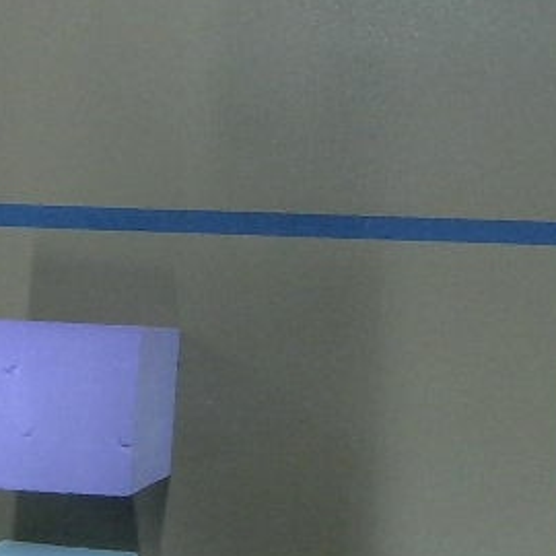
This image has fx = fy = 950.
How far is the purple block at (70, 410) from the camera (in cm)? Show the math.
Actual size: about 5.9 cm
Opposite edges: (66, 491), (76, 324)
Size in the image = sqrt((76 - 66)^2 + (491 - 324)^2) = 167 px
Distance from the camera = focal length * actual size / size in the image = 950 * 5.9 / 167 = 33.6 cm
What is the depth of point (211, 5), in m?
0.423
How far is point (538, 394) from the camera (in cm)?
39.1
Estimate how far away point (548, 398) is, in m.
0.390
